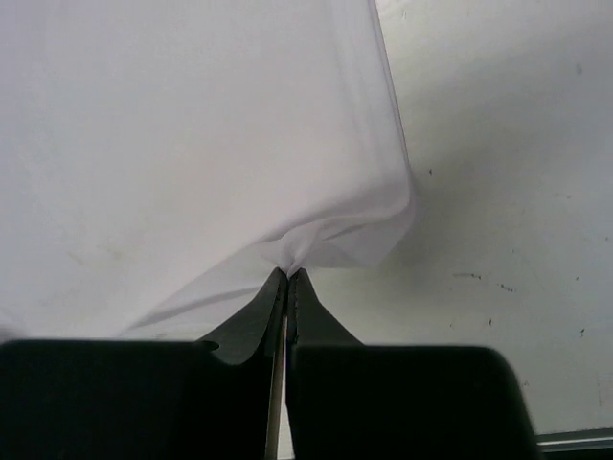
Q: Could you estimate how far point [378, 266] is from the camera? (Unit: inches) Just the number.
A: 8.8
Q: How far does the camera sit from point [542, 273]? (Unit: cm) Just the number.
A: 20.6
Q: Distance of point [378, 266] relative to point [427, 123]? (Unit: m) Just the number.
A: 0.086
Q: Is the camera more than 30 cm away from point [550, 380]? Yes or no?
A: No.
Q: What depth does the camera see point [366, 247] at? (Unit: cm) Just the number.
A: 22.1
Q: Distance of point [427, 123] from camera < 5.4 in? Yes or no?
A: No.
